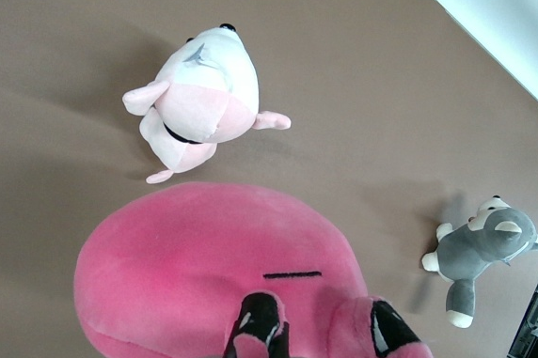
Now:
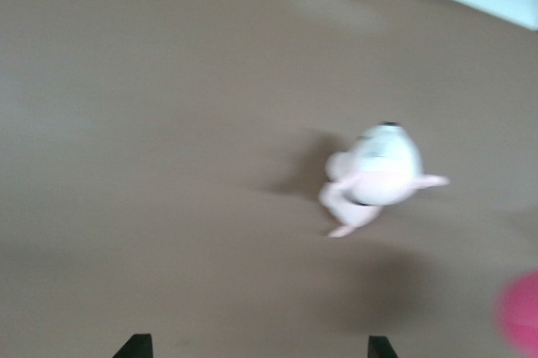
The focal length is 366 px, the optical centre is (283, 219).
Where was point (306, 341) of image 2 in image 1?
hidden
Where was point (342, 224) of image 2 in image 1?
[160, 166]
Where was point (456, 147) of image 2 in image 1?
[320, 98]
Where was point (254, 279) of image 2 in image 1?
[17, 228]
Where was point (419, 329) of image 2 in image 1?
hidden
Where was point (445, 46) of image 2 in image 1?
out of view
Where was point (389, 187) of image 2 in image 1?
[211, 113]
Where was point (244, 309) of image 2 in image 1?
out of view
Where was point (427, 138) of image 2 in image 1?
[288, 78]
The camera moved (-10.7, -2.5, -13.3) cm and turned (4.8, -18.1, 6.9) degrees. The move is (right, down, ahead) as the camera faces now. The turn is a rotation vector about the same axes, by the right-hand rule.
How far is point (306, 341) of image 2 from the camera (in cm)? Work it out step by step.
Same point in image 1: hidden, so can't triangulate
Estimated depth ≈ 64.6 cm
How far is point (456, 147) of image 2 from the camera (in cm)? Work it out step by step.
Same point in image 1: (320, 98)
Lens distortion: small
With the camera's turn undone = (320, 98) rotated by (-4.8, 18.1, -6.9) degrees = (428, 112)
Shift in y = 112 - 147 = -35 px
Pixels from centre = 112 - 219 = -107 px
Depth = (focal length × move down - pixels from centre × move ahead) / shift = (366 × (-2.5) - (-107) × (-13.3)) / (-35) = (-915 - 1423.1) / (-35) = -2338.1 / (-35) = 66.8 cm
